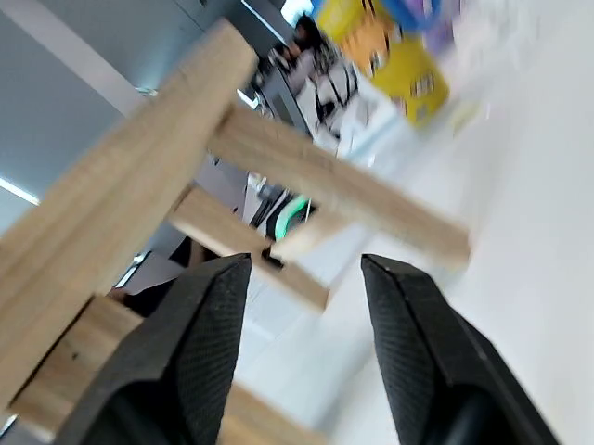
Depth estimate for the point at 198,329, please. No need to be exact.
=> about 6 cm
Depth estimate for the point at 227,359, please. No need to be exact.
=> about 8 cm
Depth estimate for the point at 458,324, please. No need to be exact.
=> about 6 cm
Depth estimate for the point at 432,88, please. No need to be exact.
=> about 40 cm
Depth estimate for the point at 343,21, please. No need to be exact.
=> about 35 cm
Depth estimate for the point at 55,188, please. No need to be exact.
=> about 12 cm
